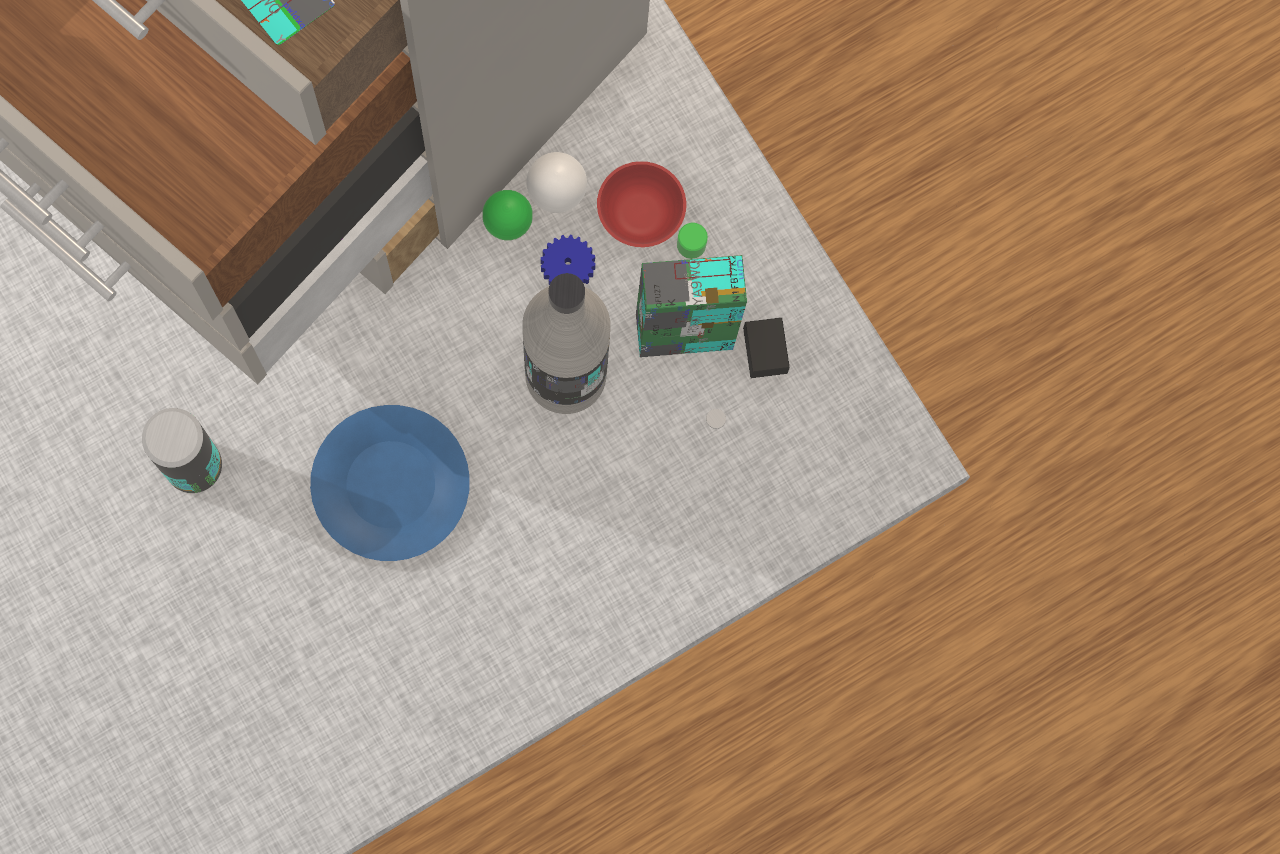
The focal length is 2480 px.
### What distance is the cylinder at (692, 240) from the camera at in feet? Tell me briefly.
The cylinder at (692, 240) has a depth from the camera of 7.6 ft.

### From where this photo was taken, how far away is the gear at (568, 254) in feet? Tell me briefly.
The gear at (568, 254) sits 7.6 ft from the camera.

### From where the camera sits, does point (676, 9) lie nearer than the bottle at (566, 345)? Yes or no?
No.

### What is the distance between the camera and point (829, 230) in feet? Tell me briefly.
In camera coordinates, point (829, 230) has a depth of 10.5 ft.

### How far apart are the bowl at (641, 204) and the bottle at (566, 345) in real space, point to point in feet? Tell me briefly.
Straight-line distance, the bowl at (641, 204) to the bottle at (566, 345): 1.0 ft.

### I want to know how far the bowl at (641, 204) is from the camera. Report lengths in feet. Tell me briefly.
The distance from the camera to the bowl at (641, 204) is 7.7 ft.

